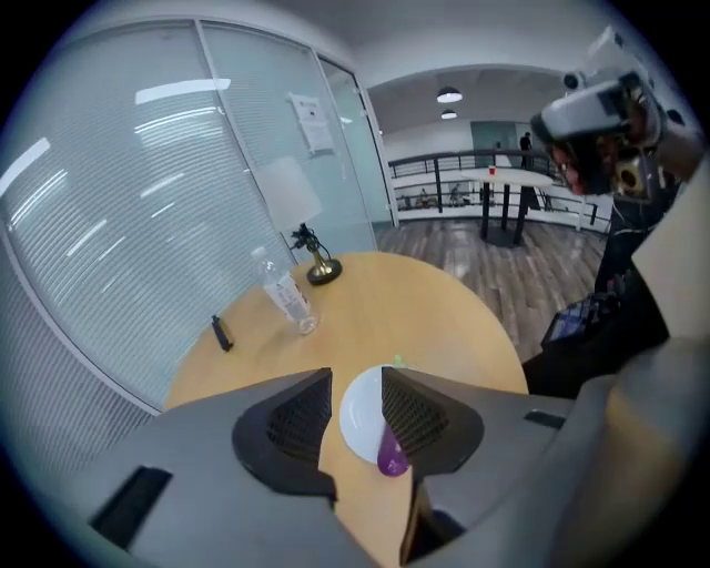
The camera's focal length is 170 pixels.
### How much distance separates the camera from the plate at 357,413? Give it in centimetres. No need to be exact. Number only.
23

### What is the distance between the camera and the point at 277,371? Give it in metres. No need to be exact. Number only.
0.34

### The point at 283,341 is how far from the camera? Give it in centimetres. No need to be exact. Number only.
41

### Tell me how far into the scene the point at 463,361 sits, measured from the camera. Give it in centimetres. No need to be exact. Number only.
25

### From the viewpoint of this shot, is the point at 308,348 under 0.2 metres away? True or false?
False.

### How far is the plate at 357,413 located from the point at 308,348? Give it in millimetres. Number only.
185

